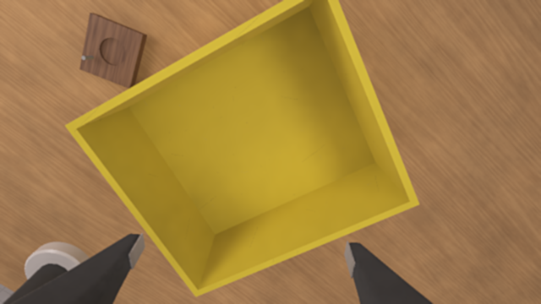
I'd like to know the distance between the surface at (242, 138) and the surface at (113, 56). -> 17.4 cm
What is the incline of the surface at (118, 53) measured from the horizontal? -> 0°
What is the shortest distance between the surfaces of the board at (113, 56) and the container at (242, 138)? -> 0.9 cm
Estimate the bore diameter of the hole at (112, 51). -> 2.9 cm
